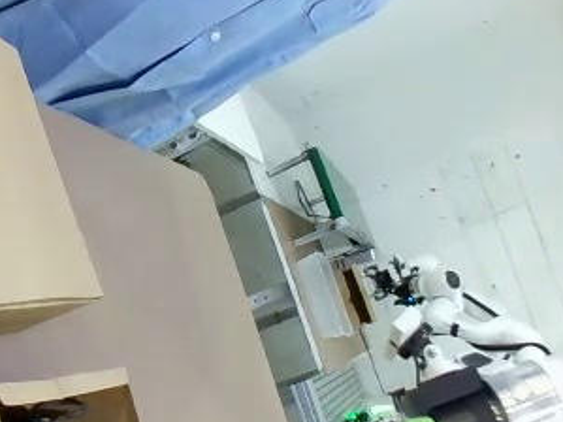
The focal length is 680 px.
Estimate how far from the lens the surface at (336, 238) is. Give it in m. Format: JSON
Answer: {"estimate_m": 2.51}
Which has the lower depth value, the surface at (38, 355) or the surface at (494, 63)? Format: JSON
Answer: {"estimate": "surface at (38, 355)"}
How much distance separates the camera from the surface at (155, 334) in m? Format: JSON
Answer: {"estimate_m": 0.82}
